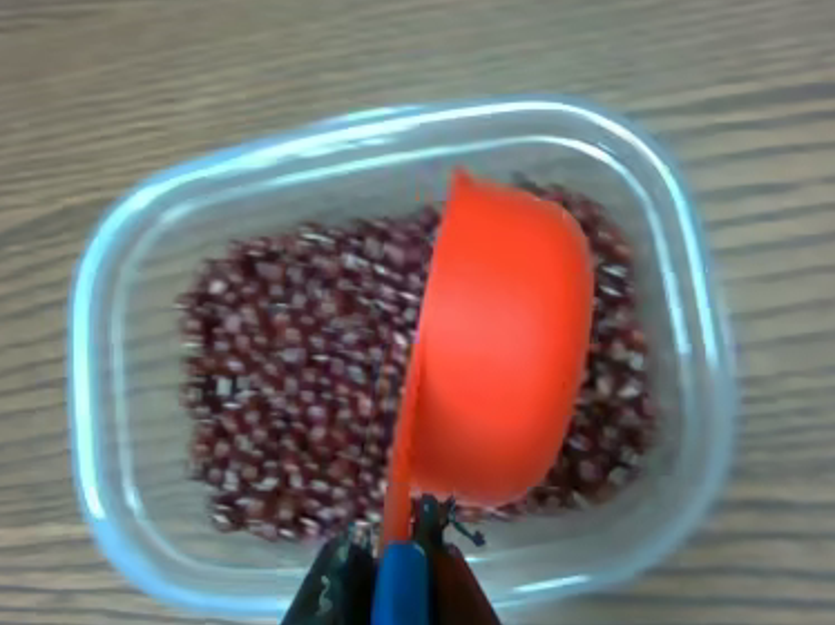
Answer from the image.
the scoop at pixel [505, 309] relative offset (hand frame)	Right: 0.014 meters, then up: 0.024 meters, then forward: 0.032 meters.
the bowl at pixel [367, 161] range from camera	0.184 meters.
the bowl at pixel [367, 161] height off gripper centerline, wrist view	Up: 0.030 meters.
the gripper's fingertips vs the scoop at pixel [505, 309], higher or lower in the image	Lower.
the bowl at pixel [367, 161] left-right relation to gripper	Left.
